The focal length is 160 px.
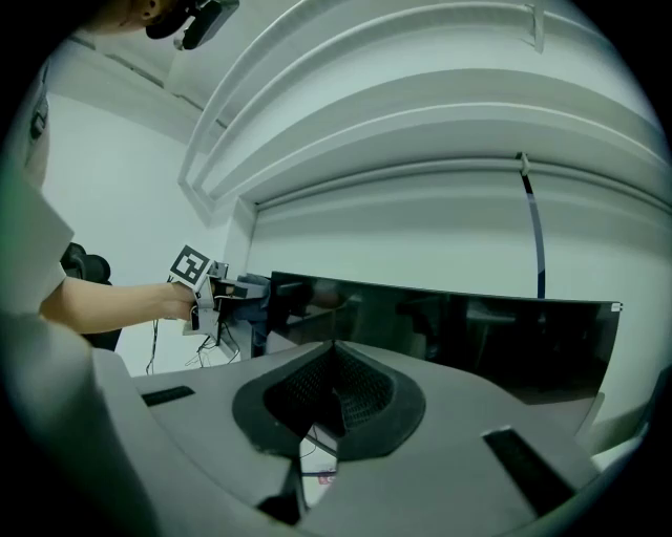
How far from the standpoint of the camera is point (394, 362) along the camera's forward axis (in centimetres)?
7.9

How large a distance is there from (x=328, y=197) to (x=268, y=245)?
0.572 meters

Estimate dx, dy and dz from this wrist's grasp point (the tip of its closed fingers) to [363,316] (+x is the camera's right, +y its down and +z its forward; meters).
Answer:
(0.047, 0.018, 0.111)

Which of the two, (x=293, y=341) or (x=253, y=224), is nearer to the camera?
(x=293, y=341)

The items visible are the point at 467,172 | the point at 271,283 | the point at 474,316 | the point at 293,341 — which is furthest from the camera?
the point at 467,172

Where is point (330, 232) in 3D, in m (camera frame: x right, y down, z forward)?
(-0.027, -0.179, 0.822)

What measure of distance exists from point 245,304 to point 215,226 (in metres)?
1.603

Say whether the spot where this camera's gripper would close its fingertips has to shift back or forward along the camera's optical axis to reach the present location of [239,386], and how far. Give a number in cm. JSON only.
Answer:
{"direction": "back", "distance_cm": 5.5}

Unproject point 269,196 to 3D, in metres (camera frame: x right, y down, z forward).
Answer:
(-0.515, -0.545, 1.130)

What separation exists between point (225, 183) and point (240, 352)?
5.040ft

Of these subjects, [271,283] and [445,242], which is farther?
[445,242]

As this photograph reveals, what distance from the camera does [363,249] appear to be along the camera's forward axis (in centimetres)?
70.5

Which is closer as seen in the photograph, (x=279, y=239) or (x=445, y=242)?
(x=445, y=242)

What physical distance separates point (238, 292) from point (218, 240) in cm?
134.0

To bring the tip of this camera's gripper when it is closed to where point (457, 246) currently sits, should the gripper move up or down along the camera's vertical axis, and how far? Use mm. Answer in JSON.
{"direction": "up", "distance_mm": 125}

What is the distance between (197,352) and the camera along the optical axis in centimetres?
58.1

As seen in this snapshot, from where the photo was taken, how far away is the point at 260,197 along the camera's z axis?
1.160 metres

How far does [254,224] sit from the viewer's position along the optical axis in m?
1.300

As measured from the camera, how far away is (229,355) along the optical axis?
2.141 ft

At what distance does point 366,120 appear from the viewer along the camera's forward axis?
0.587 metres

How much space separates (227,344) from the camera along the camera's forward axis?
72.0 centimetres

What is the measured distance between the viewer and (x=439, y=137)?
1.459 feet

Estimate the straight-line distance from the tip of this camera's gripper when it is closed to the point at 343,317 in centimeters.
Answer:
13.2

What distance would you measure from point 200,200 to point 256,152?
1.186 m

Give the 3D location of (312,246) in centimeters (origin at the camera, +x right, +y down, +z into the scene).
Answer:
(-12.8, -10.8, 87.4)

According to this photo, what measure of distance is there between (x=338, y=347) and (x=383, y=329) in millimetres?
121

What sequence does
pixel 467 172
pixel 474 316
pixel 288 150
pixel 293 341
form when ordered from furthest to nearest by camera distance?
pixel 288 150 > pixel 467 172 > pixel 293 341 > pixel 474 316
